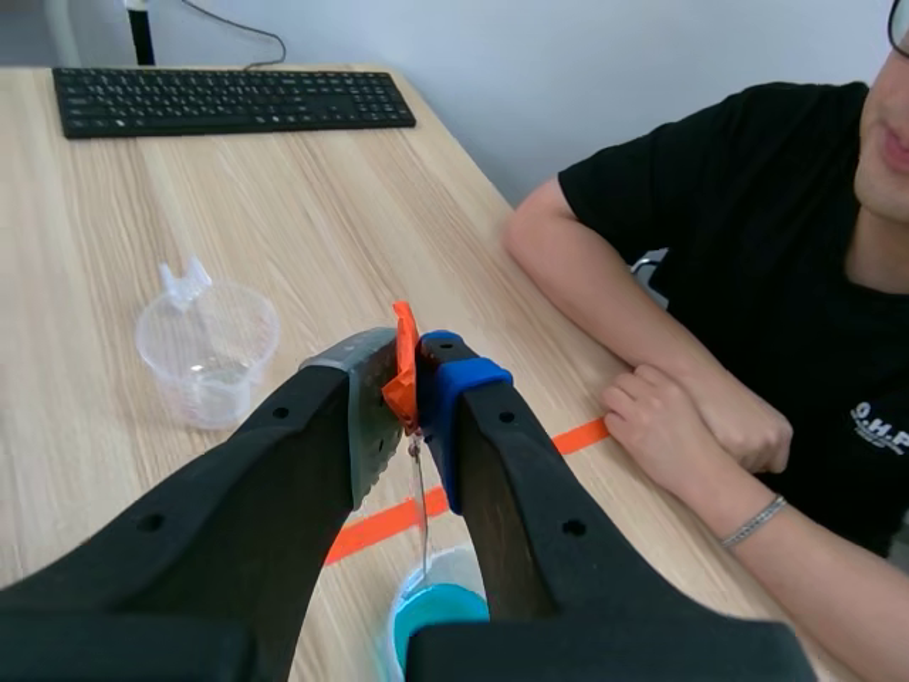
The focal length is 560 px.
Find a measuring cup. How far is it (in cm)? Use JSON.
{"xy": [206, 337], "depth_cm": 44.9}
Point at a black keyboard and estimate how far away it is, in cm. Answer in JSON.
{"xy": [105, 103], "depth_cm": 61.5}
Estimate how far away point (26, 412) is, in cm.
40.2
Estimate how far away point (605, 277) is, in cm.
56.1
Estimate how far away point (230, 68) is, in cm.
72.8
